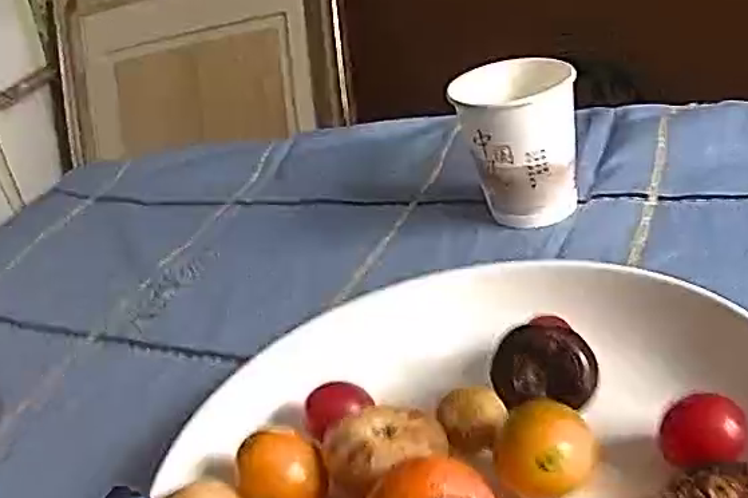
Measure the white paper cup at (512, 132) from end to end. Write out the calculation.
Physical size ~ 10.4 cm
Opposite edges: (511, 58), (514, 228)
Apparent size = sqrt((514 - 511)**2 + (228 - 58)**2) = 170 px
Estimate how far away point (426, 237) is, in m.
0.496
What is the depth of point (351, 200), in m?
0.556
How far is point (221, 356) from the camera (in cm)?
42.9
